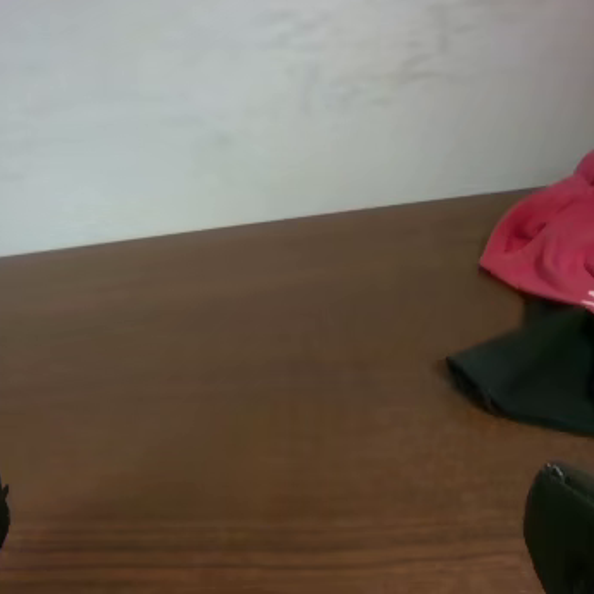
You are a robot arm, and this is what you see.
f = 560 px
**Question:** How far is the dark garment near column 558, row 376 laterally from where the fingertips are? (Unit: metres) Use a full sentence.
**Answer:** The arm's lateral step to align the jaws with the dark garment near column 558, row 376 is 0.175 m to the right.

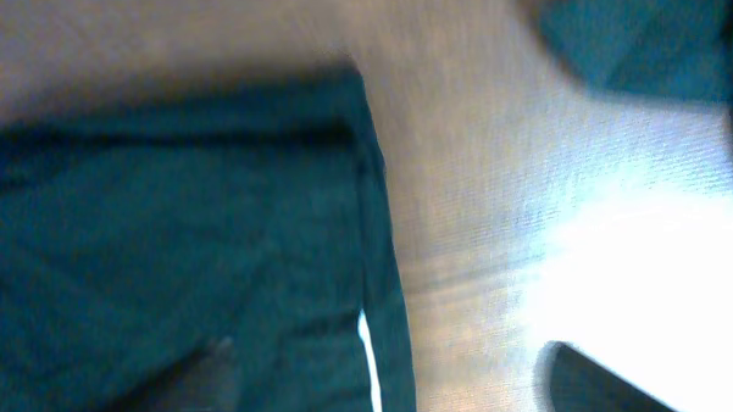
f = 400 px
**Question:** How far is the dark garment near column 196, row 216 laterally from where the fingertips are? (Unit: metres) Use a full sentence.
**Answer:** The arm's lateral step to align the jaws with the dark garment near column 196, row 216 is 0.114 m to the left.

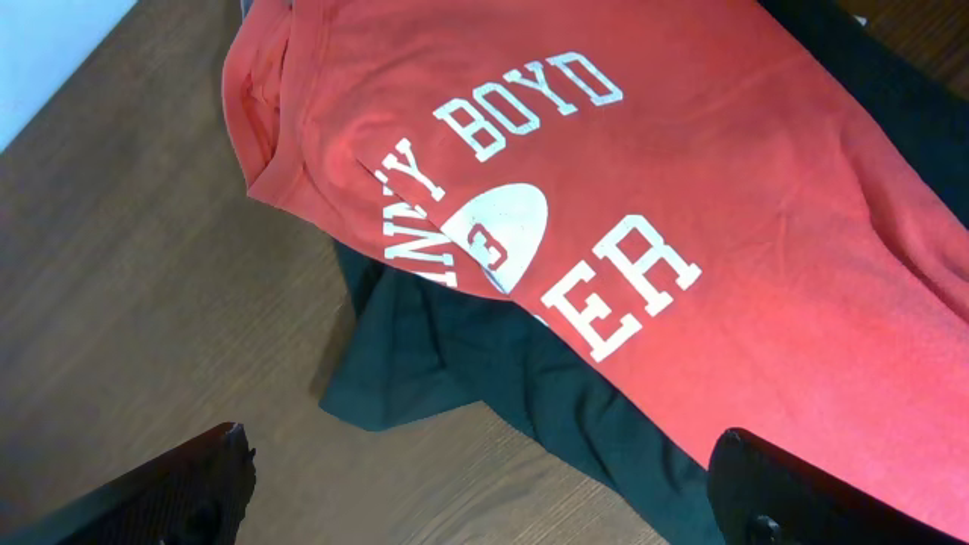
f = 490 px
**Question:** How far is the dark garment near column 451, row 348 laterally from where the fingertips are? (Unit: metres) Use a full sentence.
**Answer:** The arm's lateral step to align the jaws with the dark garment near column 451, row 348 is 0.019 m to the left.

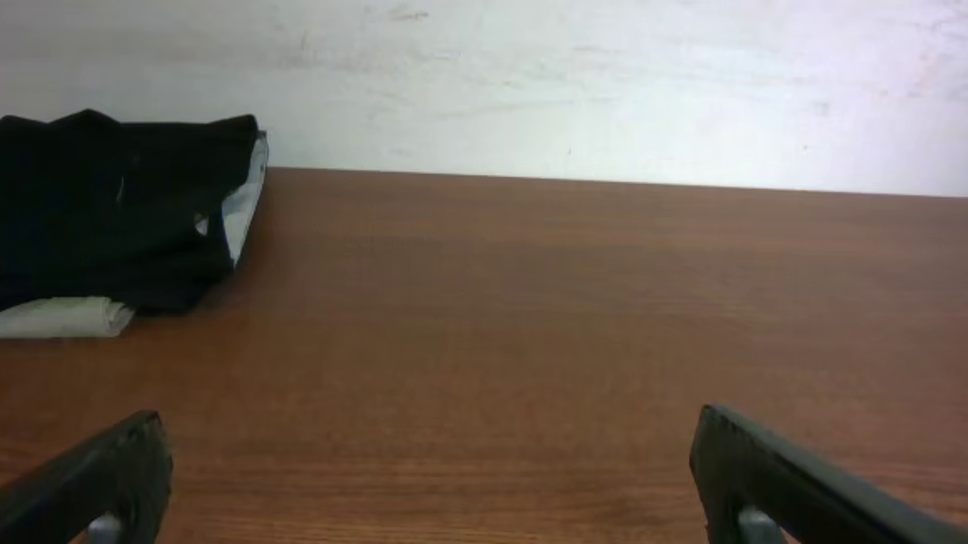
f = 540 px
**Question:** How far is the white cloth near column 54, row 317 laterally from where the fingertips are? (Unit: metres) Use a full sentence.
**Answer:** The arm's lateral step to align the jaws with the white cloth near column 54, row 317 is 0.254 m to the left.

